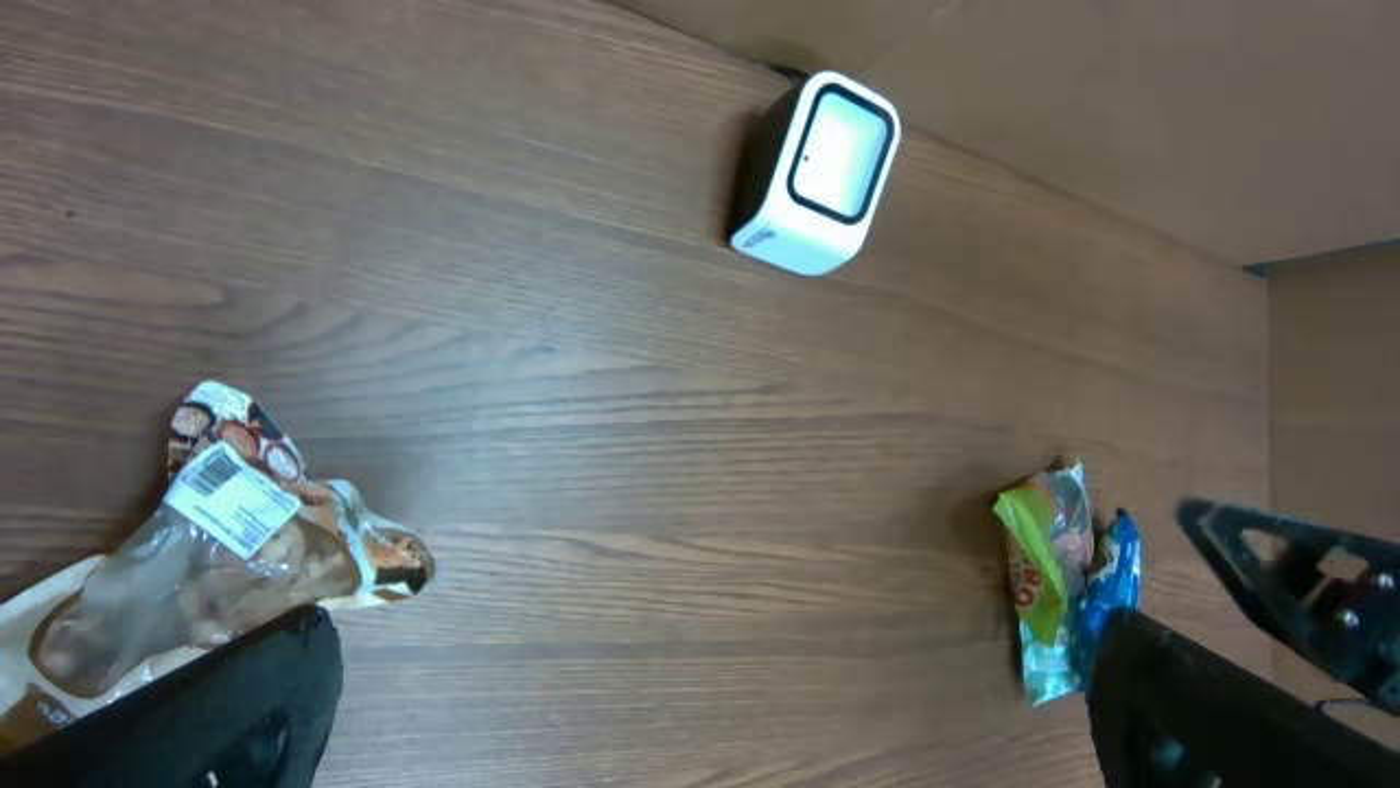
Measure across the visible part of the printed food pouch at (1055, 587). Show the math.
Actual size ≈ 19.7 cm
Endpoints: (1036, 476), (1073, 687)
Size in the image = sqrt((1073 - 1036)^2 + (687 - 476)^2) = 214 px
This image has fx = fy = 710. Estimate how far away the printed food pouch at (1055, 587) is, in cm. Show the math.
Distance from the camera = focal length * actual size / size in the image = 710 * 19.7 / 214 = 65.4 cm
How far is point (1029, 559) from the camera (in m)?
0.641
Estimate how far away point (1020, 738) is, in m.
0.663
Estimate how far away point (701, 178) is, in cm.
53.6
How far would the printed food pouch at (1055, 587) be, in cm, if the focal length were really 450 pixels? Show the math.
Distance from the camera = focal length * actual size / size in the image = 450 * 19.7 / 214 = 41.4 cm
